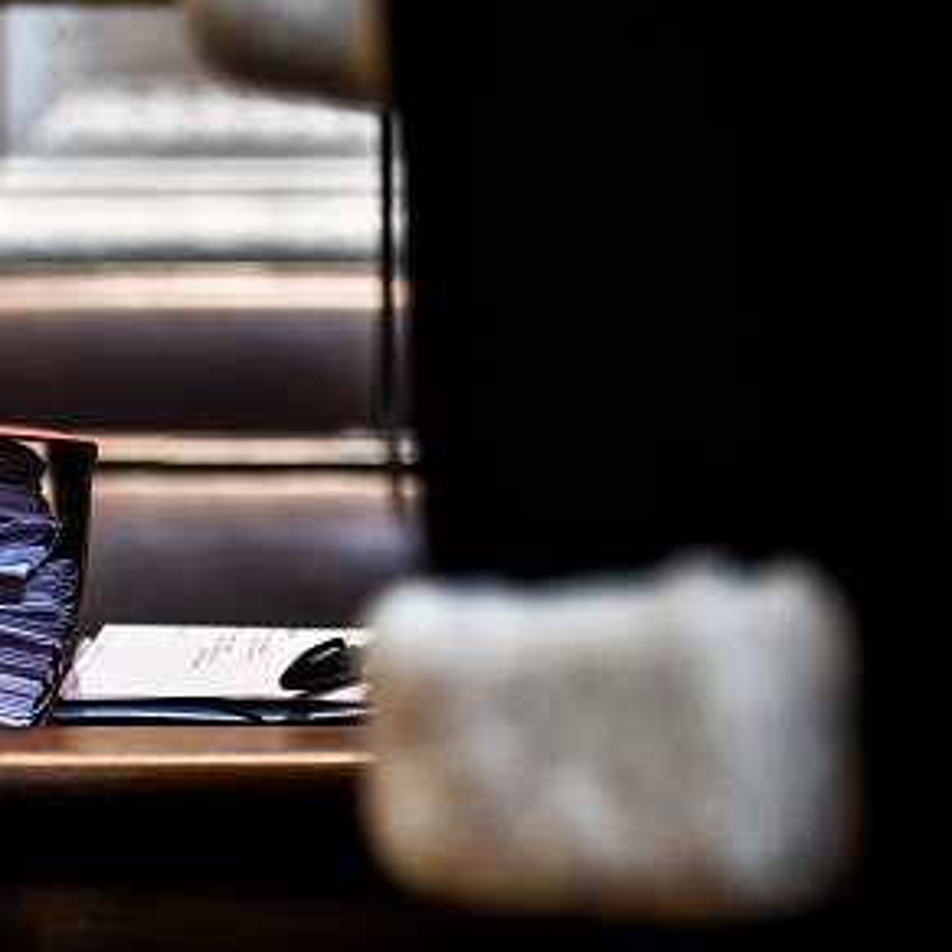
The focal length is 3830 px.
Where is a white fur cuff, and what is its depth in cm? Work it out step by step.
Position in the image: (616, 740)
Edges: (374, 747), (852, 740)
Size in the image = sqrt((852 - 374)**2 + (747 - 740)**2) = 478 px
True size ~ 15.9 cm
Depth = focal length * true size / size in the image = 3830 * 15.9 / 478 = 127.4 cm
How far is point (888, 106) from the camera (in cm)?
127.3
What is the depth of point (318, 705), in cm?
164.4
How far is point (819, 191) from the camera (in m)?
1.296
